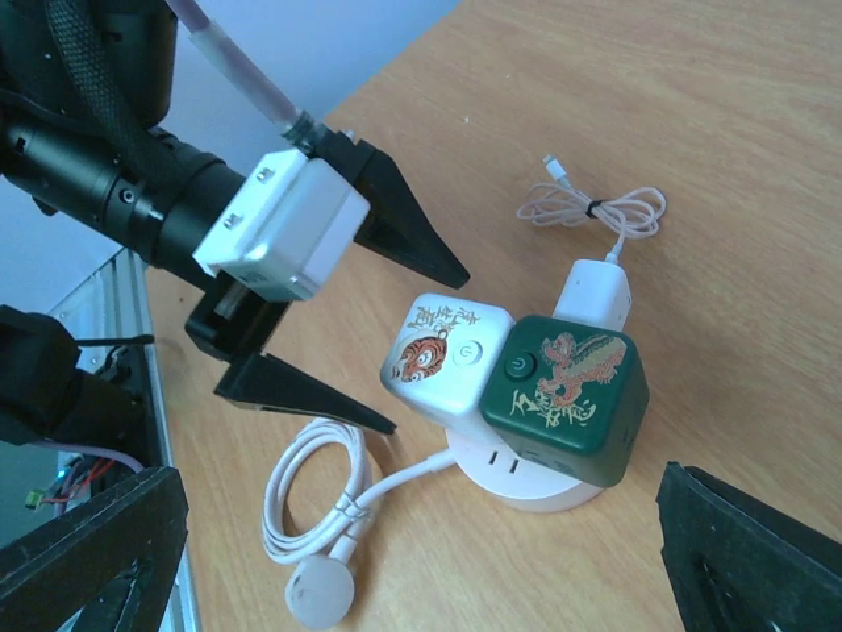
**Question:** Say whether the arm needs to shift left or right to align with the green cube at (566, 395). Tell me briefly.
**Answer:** Right, no doubt.

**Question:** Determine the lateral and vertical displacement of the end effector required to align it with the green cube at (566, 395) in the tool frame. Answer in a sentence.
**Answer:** Shift 2.4 in to the right and 2.0 in down.

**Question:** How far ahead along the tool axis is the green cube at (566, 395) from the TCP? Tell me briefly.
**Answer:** 4.2 in more.

